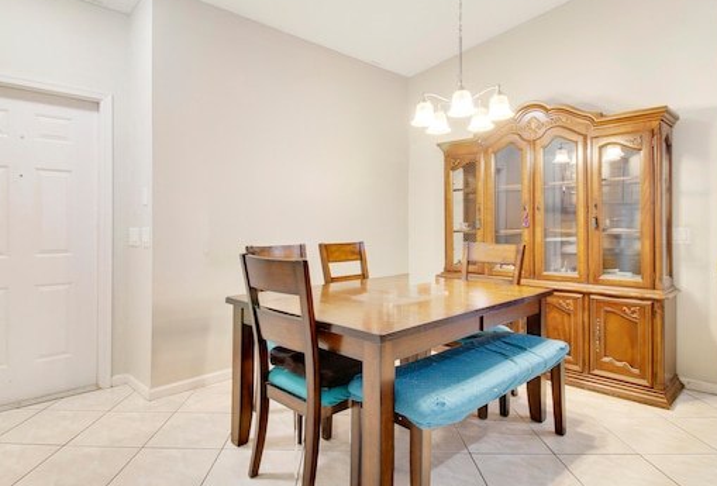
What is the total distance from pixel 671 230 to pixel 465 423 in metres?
1.92

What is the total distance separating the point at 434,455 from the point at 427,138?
3.04m

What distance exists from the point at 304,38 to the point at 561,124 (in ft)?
6.79

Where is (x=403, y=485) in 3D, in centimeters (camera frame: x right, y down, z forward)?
(18, 103, 184)

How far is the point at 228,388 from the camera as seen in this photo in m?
2.89

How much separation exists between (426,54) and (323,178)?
152 centimetres

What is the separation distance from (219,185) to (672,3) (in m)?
3.25

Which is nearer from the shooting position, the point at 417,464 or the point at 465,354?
the point at 417,464

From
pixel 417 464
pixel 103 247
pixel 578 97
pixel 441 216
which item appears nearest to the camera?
pixel 417 464

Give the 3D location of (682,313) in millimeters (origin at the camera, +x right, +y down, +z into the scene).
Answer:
(2126, 464, 3000)

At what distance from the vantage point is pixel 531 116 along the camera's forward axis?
10.6 ft

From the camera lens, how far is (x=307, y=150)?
11.5 feet

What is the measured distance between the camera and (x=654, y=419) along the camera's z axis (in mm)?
2545

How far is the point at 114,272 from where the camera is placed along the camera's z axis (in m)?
2.85

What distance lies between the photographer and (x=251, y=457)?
191cm

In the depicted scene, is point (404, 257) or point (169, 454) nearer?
point (169, 454)

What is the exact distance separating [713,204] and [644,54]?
43.5 inches

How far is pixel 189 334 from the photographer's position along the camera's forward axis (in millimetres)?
2799

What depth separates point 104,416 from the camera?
7.88 feet

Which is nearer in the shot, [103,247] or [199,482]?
[199,482]

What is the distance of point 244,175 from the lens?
3076 mm

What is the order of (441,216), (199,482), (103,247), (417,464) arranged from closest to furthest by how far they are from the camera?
(417,464) → (199,482) → (103,247) → (441,216)

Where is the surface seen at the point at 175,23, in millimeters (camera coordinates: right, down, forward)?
(-1207, -1442, 2703)
